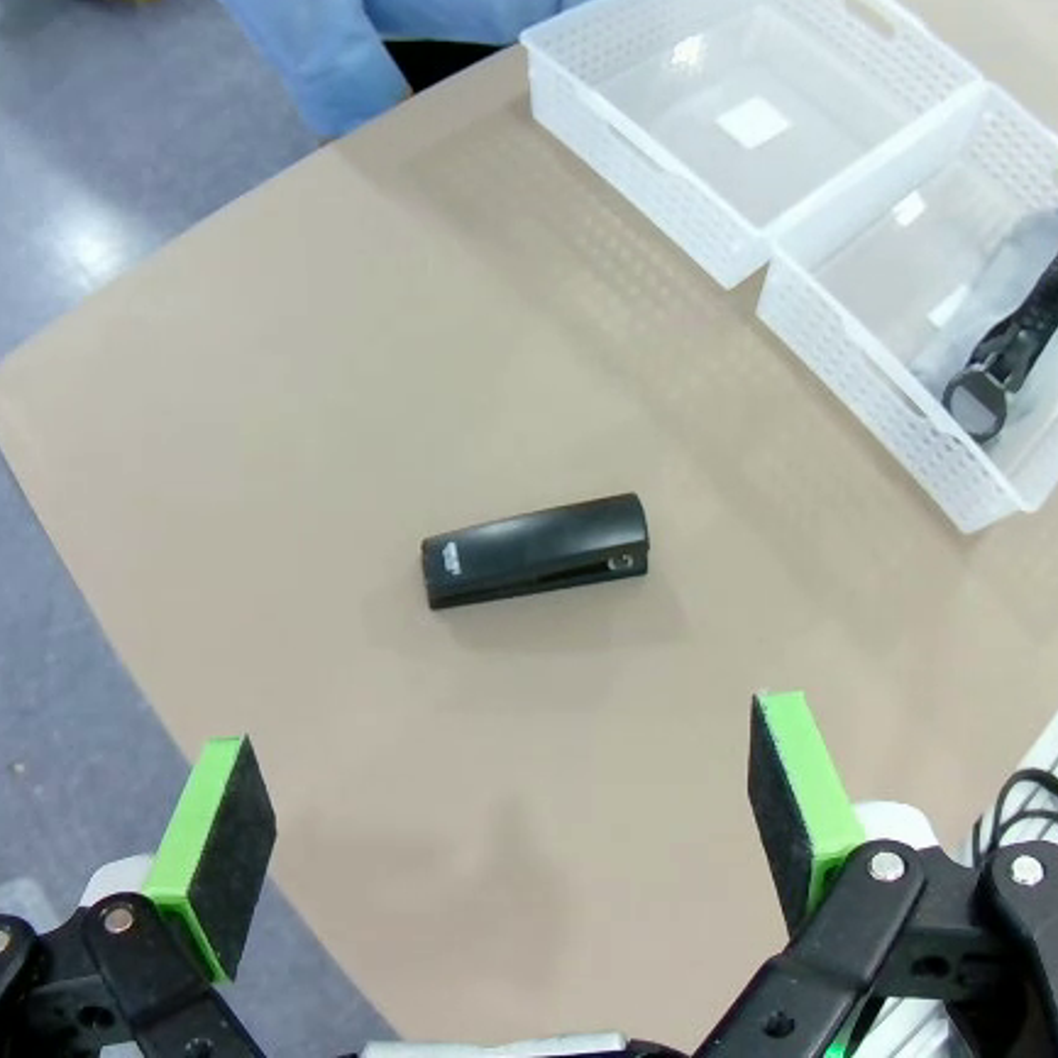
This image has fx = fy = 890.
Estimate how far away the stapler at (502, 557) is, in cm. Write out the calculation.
Actual size ≈ 11.2 cm
Endpoints: (424, 572), (645, 532)
Apparent size = √((645 − 424)² + (572 − 532)²) = 225 px
Depth = focal length × actual size / apparent size = 890 × 11.2 / 225 = 44.3 cm
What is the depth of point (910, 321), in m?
0.529
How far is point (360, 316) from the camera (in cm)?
53.8
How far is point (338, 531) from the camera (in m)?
0.487
